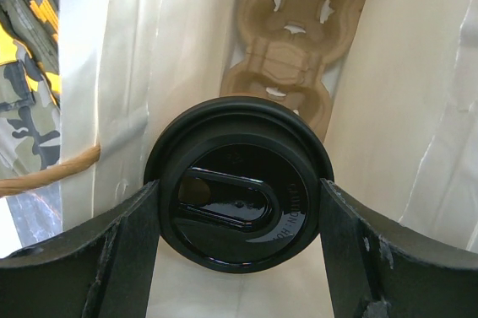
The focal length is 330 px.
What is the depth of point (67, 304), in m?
0.063
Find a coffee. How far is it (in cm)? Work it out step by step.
Position in the image: (239, 196)
Edges: (215, 99), (265, 269)
Apparent size = √((265 - 215)² + (269 - 99)²) = 177 px
True size ≈ 8.1 cm
Distance from the camera = focal length · true size / apparent size = 330 · 8.1 / 177 = 15.1 cm
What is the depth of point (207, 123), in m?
0.141
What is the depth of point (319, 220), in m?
0.140
